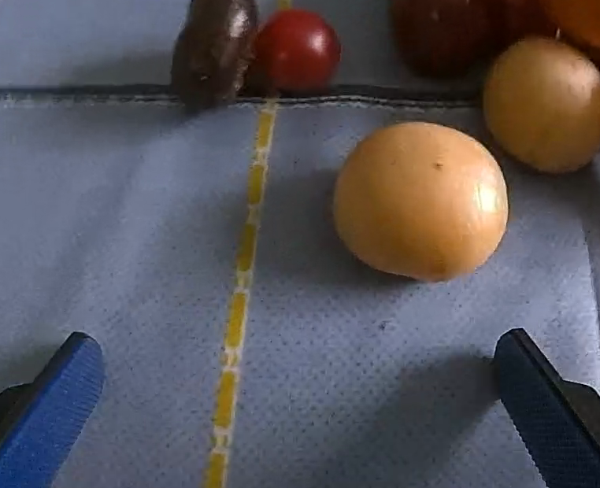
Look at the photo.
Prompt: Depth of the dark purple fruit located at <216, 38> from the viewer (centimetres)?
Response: 12

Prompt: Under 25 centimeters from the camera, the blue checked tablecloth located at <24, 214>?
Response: Yep

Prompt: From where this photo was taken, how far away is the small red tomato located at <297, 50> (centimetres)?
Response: 14

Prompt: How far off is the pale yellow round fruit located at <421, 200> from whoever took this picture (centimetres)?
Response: 11

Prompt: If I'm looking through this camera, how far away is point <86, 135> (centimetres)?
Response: 15

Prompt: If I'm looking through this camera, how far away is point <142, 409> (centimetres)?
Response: 11

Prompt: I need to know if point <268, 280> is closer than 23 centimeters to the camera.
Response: Yep

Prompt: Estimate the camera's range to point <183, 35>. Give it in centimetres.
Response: 12

